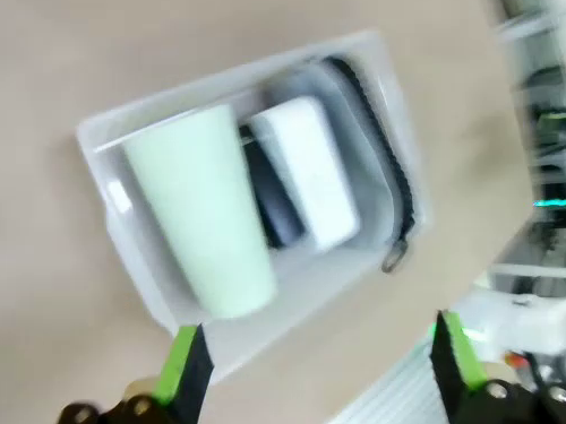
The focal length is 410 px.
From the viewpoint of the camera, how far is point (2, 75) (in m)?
0.272

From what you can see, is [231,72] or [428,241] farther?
[428,241]

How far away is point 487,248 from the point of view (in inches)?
25.21

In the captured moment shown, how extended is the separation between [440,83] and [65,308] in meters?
0.557

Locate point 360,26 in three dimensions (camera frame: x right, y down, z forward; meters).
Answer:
(0.096, -0.231, 0.470)

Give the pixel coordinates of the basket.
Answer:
[118, 195]

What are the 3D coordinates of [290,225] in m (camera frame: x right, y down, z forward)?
(0.006, 0.012, 0.362)

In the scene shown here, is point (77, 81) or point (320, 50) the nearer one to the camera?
point (77, 81)

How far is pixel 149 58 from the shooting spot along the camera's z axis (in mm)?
340

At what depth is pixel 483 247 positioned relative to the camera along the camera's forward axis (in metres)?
0.632

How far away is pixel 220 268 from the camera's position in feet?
1.013

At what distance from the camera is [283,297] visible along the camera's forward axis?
0.377 meters

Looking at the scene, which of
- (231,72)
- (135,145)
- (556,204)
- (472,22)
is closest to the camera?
(135,145)

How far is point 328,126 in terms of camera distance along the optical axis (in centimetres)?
36.2

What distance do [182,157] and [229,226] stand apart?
2.46 inches

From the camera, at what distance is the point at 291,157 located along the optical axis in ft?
1.105

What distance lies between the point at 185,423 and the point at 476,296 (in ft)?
2.653

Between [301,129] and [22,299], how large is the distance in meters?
0.275
